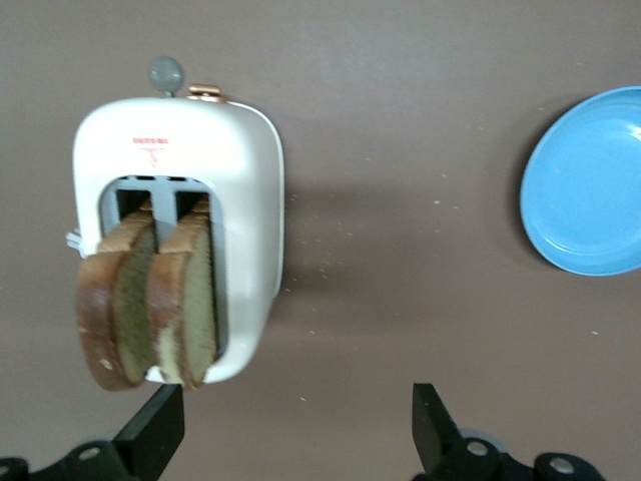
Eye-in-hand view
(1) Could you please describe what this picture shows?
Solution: A white toaster holding two slices of bread sits on a brownish-grey surface scattered with crumbs, with a blue plate to the right and two black gripper fingers at the bottom edge.
(2) Next: the point at column 622, row 291 or the point at column 193, row 127, which is closer to the camera?
Solution: It's the point at column 193, row 127.
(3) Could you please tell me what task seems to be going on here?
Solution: Handling bread at a toaster
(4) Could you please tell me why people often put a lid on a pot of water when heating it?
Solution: A lid keeps the heat in, so the water boils sooner.
(5) How far away does the point at column 201, row 86 sit from the point where this was shot in m?
Solution: I'd say 0.351 metres.
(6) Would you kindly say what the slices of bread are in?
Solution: The slices of bread are in the slots of the white toaster.
(7) Tell me the distance from the viewpoint to the white toaster at pixel column 239, row 149. Give it in m.
Solution: I'd say 0.260 metres.
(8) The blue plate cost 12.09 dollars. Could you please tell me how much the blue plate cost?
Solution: The blue plate cost 12.09 dollars.
